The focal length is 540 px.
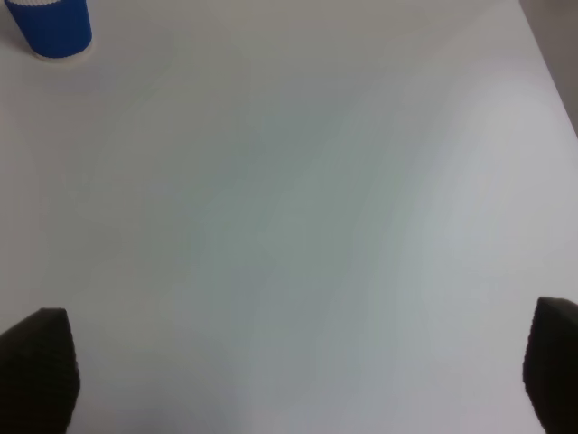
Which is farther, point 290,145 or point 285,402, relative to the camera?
point 290,145

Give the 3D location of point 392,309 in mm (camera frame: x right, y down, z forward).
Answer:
(74, 62, 381)

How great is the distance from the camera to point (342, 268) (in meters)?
0.401

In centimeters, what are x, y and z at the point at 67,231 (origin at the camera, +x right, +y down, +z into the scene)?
(-16.6, 0.9, 41.5)

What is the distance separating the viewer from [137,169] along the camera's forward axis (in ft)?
1.499

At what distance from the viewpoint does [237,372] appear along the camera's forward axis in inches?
13.79

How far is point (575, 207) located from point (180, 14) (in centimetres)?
43.6

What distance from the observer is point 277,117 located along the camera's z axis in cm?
50.1

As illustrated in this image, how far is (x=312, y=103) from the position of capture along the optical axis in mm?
514

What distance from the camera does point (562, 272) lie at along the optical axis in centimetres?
40.3

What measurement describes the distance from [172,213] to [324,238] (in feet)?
0.397

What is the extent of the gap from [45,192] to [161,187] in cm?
9.1

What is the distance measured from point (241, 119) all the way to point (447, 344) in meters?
0.265

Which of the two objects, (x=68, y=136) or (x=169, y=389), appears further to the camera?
(x=68, y=136)

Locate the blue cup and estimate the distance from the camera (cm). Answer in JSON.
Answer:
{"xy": [50, 26], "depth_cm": 50.3}

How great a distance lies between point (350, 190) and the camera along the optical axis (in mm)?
449

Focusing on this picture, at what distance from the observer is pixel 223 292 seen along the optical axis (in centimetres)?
38.6
